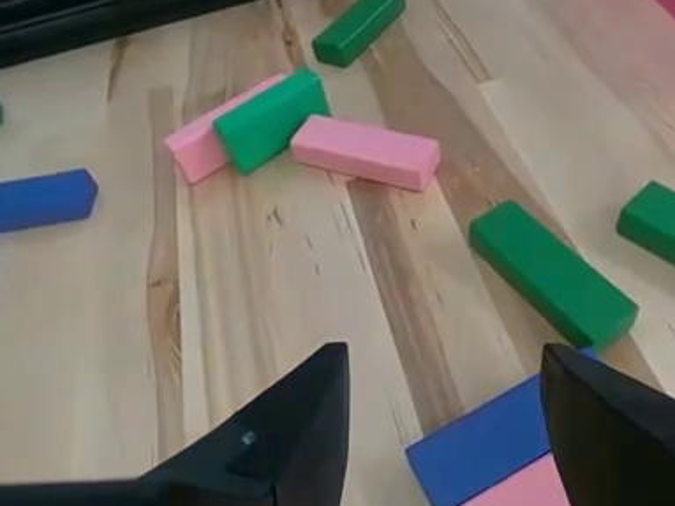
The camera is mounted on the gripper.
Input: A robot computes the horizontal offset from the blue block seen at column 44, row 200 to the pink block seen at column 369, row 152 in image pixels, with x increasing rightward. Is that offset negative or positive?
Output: positive
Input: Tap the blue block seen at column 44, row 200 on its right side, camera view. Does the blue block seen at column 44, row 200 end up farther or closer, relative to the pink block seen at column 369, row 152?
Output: farther
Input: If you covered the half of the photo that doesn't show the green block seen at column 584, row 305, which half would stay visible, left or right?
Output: right
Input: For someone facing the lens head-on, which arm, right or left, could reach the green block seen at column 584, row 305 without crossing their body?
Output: left
